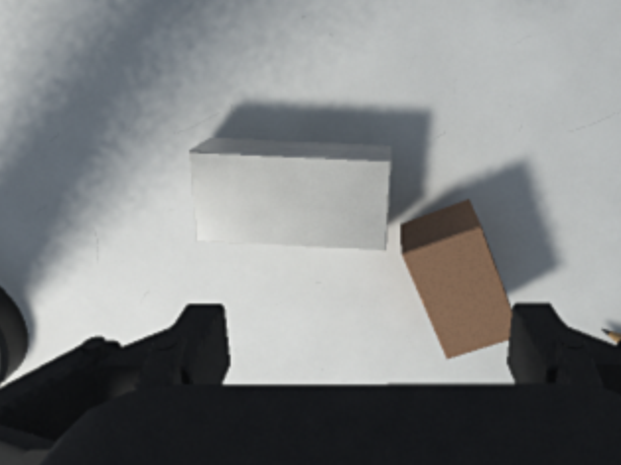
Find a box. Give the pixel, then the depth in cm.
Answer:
[290,194], 24.0 cm

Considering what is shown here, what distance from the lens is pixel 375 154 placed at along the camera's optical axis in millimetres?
236

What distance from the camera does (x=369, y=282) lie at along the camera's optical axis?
0.287 m

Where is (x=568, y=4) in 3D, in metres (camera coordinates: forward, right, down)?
(0.215, 0.120, -0.106)

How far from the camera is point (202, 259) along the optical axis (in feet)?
0.974

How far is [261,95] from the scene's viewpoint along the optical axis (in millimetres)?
255

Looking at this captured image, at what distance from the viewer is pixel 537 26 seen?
0.725 ft

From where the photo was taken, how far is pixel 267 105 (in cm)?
25.6

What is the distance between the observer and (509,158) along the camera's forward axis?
24.7 centimetres

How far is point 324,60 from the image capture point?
0.796 ft

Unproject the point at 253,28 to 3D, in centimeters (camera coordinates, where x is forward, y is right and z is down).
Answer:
(24.2, -2.7, -9.9)

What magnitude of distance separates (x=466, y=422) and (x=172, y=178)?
245mm
